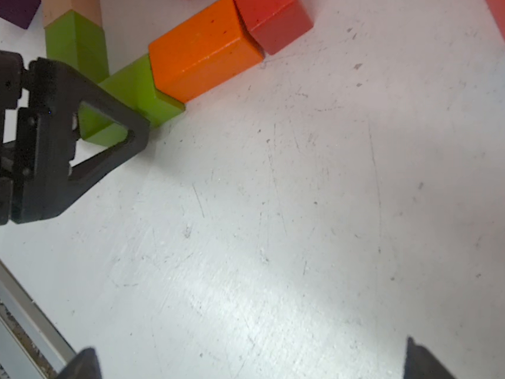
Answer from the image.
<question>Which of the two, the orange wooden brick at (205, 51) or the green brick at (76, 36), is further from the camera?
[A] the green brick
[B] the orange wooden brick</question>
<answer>A</answer>
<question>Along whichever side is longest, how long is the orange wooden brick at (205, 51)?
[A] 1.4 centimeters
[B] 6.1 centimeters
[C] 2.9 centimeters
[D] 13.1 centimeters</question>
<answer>B</answer>
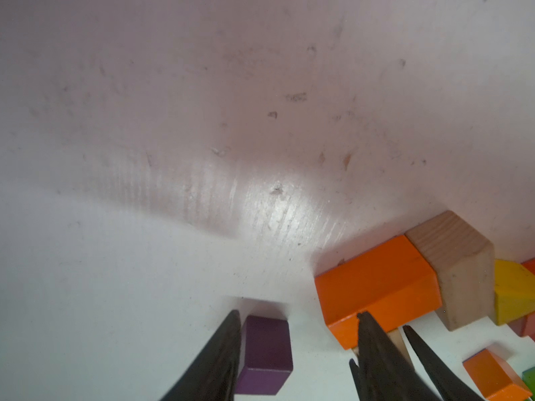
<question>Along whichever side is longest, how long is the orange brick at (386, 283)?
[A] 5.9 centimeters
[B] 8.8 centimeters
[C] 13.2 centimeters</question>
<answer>A</answer>
